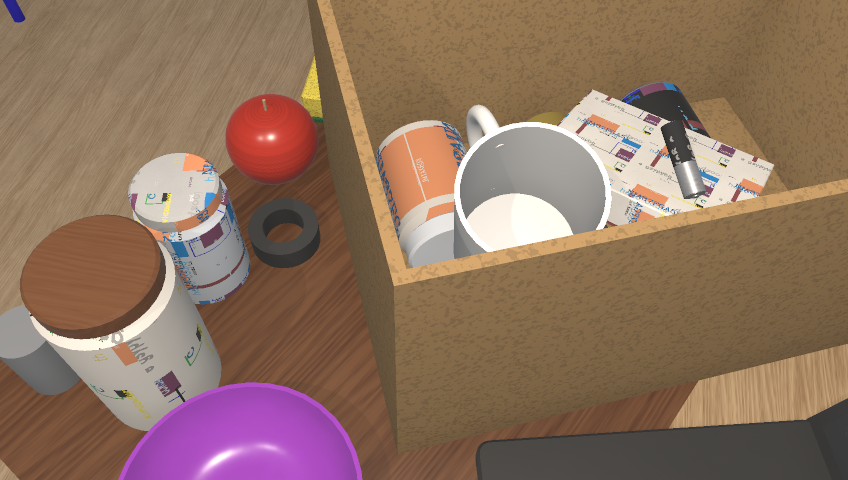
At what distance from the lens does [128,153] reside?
160.8 cm

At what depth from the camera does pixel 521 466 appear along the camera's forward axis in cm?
46.4

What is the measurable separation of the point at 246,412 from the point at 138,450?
0.07 metres

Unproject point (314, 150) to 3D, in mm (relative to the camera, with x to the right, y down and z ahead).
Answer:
(-89, -73, 583)

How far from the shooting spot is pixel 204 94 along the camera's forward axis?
1717 mm

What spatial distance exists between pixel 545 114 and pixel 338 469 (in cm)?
31.9

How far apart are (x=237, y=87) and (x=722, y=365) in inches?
57.87

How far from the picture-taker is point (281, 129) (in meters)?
0.56

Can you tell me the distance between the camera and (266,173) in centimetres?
56.6

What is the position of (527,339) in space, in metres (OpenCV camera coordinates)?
(0.054, 0.052, 0.377)

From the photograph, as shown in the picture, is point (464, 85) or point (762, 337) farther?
point (464, 85)

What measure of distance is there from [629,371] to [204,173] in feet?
1.00

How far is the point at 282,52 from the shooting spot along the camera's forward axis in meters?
1.81

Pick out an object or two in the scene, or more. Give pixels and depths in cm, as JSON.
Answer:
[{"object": "jar", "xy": [120, 317], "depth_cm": 36.8}]

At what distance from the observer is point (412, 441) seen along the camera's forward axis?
0.46m

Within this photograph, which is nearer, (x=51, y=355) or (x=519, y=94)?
(x=51, y=355)

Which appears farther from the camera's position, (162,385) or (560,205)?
(560,205)

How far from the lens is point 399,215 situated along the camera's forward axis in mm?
524
